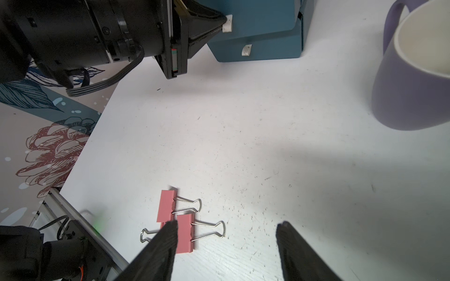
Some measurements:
How far do I need to slide sideways to line up with the pink binder clip near (186, 223)? I need it in metres. Answer: I'd say 0.064 meters left.
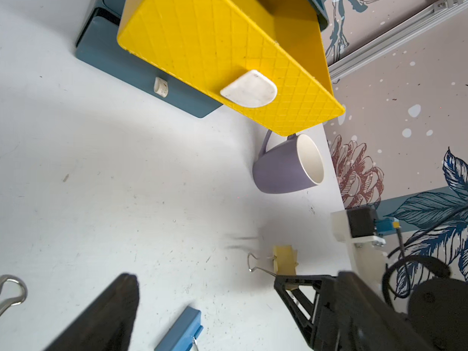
How far do I need to slide sideways to line up with the blue clip near (173, 348)? I need it in metres. Answer: I'd say 0.063 meters left.
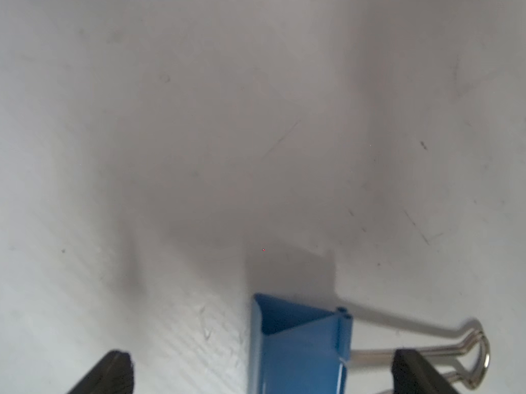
How far do I need to slide sideways to line up with the blue clip near (301, 336)? I need it in metres. Answer: I'd say 0.012 meters right.
